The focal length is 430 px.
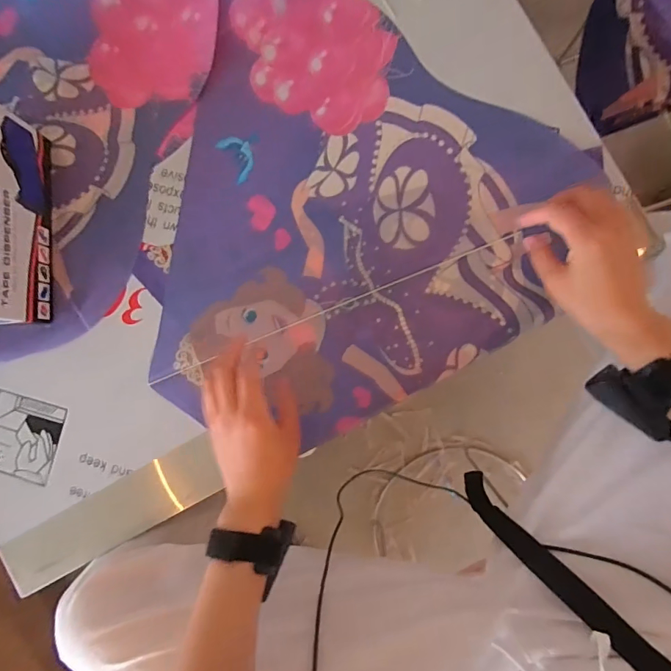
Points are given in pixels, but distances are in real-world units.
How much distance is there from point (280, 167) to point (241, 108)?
0.078 metres

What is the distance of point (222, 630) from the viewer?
307 millimetres

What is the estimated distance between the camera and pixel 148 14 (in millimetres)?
465

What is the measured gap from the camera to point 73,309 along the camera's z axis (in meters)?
0.478

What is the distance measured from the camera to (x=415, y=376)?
447 mm

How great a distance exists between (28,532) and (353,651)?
37.4 centimetres

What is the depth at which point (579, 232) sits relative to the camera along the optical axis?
1.129 feet

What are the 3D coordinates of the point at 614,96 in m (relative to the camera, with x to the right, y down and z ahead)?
(0.371, -0.317, 0.573)

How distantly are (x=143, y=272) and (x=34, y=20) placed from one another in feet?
1.044

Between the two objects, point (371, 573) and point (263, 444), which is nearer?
point (263, 444)

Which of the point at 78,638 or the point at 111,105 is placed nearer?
the point at 78,638

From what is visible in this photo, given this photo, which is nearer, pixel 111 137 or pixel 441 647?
pixel 441 647

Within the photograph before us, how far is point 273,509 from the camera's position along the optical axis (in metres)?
0.358

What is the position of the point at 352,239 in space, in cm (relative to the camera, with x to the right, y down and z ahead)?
(1.9, -10.1, 45.8)

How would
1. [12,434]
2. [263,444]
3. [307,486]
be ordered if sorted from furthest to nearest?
[307,486]
[12,434]
[263,444]

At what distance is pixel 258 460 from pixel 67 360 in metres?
0.273

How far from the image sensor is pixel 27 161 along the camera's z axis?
449mm

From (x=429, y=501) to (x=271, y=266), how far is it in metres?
0.632

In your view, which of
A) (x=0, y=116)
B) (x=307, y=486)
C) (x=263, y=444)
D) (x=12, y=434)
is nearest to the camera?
(x=263, y=444)

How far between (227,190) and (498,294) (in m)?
0.310

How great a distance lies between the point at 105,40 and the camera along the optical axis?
18.89 inches

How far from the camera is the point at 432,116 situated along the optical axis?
456 mm

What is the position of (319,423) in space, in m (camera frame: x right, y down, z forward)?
(-0.016, 0.093, 0.450)
